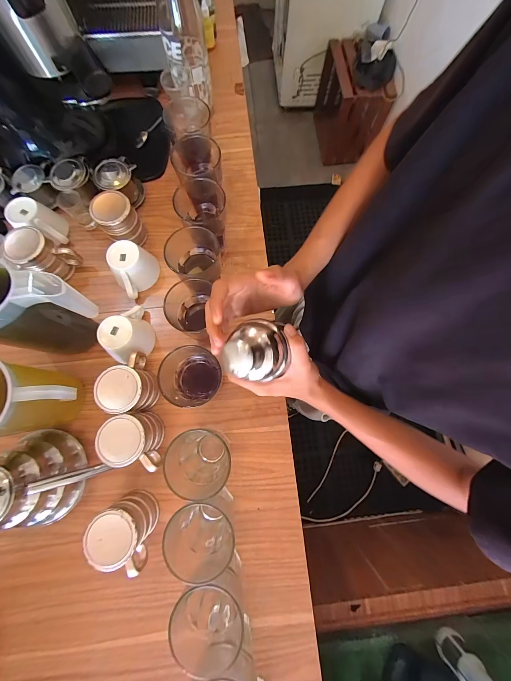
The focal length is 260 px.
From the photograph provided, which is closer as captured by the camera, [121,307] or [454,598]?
[121,307]

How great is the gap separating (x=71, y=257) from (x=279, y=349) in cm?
46.1

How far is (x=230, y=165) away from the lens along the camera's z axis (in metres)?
0.599

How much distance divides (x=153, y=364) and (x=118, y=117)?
0.607 m

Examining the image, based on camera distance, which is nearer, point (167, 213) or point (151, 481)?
point (151, 481)

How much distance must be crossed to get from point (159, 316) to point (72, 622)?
51.1 centimetres

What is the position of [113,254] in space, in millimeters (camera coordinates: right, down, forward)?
(-257, -156, 475)

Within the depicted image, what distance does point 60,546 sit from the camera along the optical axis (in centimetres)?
43.6

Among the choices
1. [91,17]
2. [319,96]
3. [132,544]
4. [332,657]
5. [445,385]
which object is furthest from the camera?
[319,96]

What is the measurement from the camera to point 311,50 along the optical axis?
1516 mm

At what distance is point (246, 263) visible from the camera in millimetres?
549

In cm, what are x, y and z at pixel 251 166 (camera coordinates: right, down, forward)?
(-1.0, -40.0, 60.4)

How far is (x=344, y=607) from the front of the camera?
826 millimetres

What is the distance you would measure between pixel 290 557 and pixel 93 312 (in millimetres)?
509

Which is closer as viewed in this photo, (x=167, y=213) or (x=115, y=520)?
(x=115, y=520)

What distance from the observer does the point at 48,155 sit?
21.67 inches

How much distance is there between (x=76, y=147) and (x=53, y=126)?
4.7 cm

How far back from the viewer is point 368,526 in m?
1.278

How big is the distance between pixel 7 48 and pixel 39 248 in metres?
0.302

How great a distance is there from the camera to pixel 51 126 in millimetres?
541

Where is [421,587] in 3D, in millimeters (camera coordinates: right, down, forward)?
(538, 801, 850)

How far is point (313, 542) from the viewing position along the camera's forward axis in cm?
122.3

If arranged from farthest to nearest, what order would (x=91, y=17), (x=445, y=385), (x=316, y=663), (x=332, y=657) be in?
(x=332, y=657) > (x=91, y=17) > (x=316, y=663) > (x=445, y=385)
